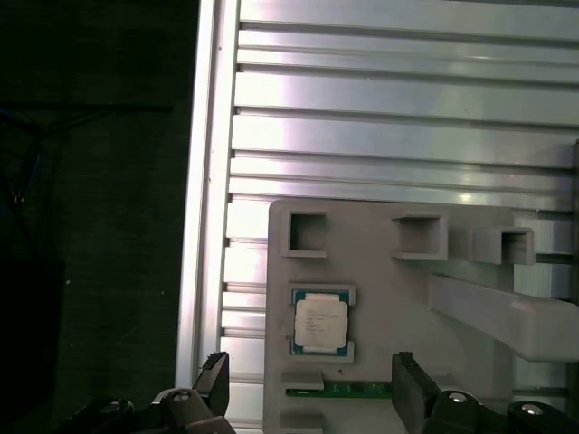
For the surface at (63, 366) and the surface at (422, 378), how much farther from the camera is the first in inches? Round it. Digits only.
40
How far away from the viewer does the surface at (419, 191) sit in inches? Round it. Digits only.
13
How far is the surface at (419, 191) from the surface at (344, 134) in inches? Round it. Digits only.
3
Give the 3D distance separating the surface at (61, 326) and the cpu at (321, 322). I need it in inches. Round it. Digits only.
46
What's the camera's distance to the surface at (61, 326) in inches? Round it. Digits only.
45
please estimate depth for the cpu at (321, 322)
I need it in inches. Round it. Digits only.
12
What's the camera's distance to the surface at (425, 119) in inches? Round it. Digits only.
13
